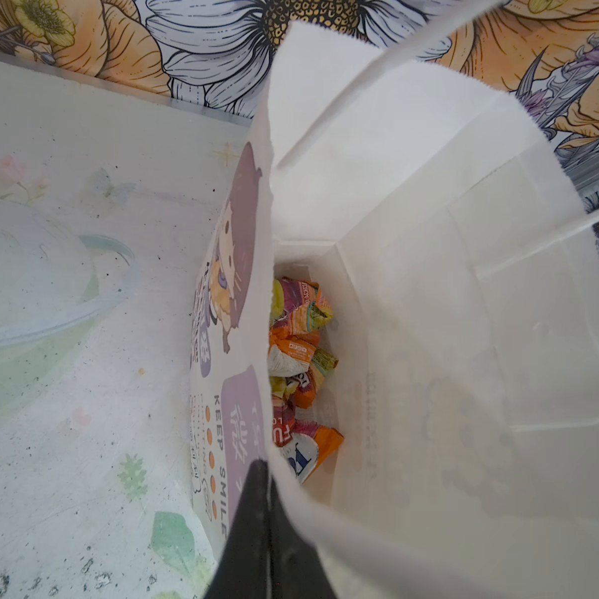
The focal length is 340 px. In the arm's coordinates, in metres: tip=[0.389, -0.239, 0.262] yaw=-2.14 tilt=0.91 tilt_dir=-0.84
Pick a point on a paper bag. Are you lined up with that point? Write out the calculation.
Paper bag: at (380, 219)
Where the gripper would land if it went straight down: (222, 467)
Error right in the picture ≈ 0.115 m
Error up in the picture ≈ 0.152 m
Picture right, in the arm's axes = (cos(yaw), sin(yaw)) = (cos(-2.14), sin(-2.14)) = (-0.539, -0.842)
Picture up, in the arm's axes = (-sin(yaw), cos(yaw)) = (0.842, -0.539)
Move = error right · picture right + error up · picture up = 0.115 · (-0.539, -0.842) + 0.152 · (0.842, -0.539) = (0.066, -0.179) m
Goal = tip + move = (0.389, -0.239) + (0.066, -0.179) = (0.455, -0.418) m
Length of the move = √(0.066² + (-0.179)²) = 0.191 m
Lined up (within 0.02 m)? 0.191 ≥ 0.02, so no
